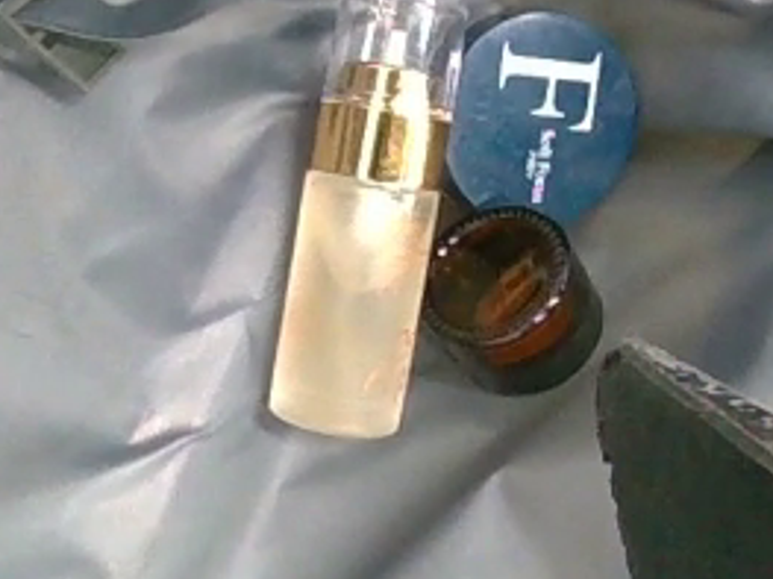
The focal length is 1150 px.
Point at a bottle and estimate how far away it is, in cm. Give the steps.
Pixel: (368, 201)
Endpoints: (300, 203), (436, 226)
Size in pixels = √((436 − 300)² + (226 − 203)²) = 138 px
True size ≈ 3.7 cm
Depth = focal length × true size ÷ size in pixels = 1150 × 3.7 ÷ 138 = 30.8 cm
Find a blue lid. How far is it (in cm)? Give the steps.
Pixel: (545, 127)
Endpoints: (528, 205), (566, 15)
Size in pixels = √((566 − 528)² + (205 − 15)²) = 194 px
True size ≈ 5.6 cm
Depth = focal length × true size ÷ size in pixels = 1150 × 5.6 ÷ 194 = 33.2 cm
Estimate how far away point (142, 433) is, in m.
0.30
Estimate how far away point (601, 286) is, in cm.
33.3
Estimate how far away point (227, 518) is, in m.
0.31
